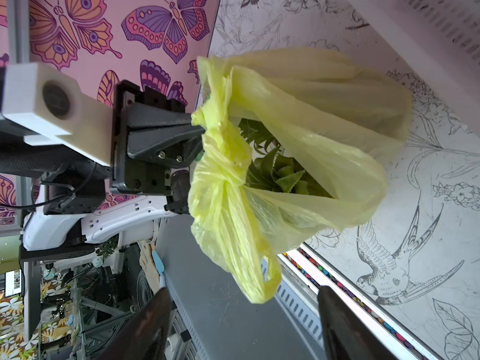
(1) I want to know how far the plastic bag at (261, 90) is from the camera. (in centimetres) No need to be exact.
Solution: 14
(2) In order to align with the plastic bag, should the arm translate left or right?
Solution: right
